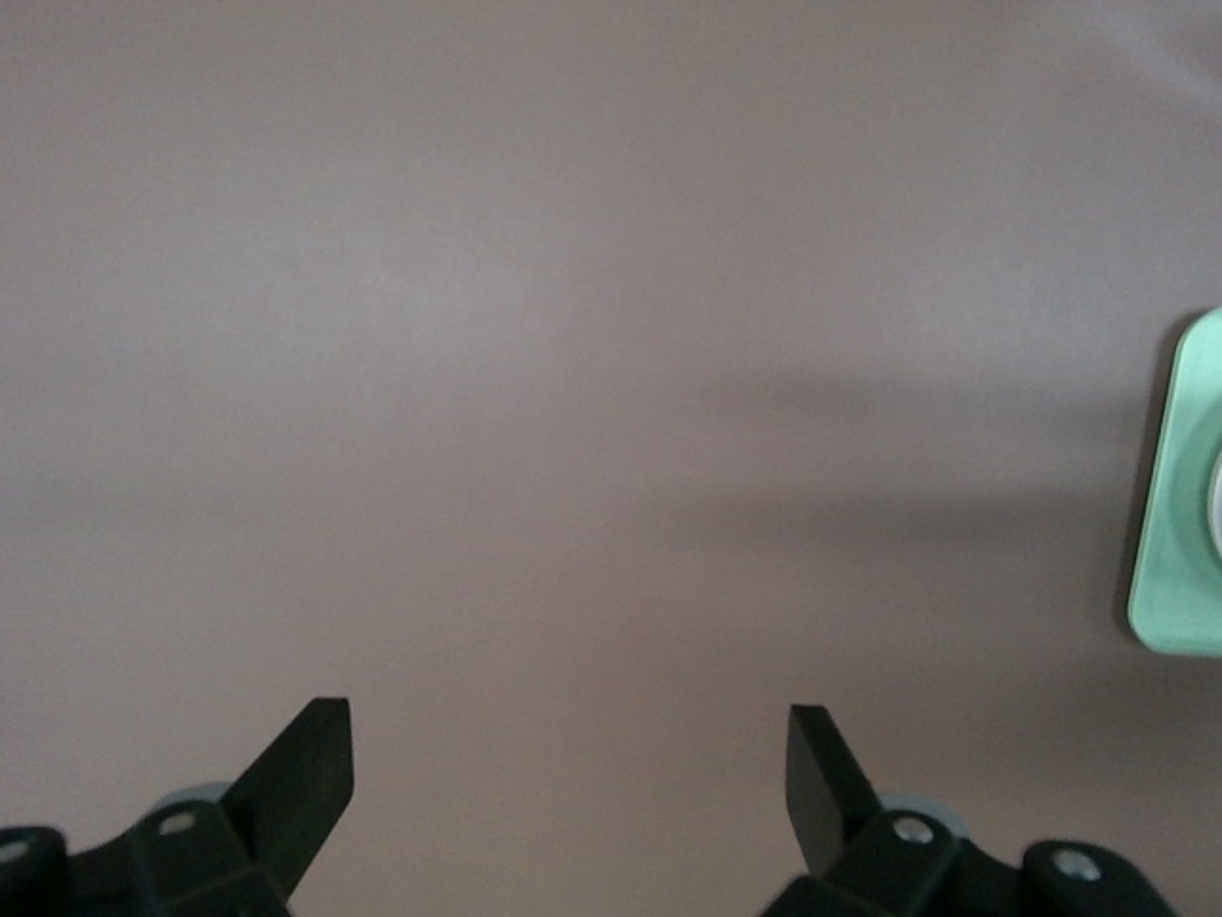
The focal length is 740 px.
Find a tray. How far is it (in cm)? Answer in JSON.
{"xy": [1175, 497], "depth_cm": 56.3}
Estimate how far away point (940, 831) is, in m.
0.104
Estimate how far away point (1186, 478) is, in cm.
56.1
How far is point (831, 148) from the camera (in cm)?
53.4
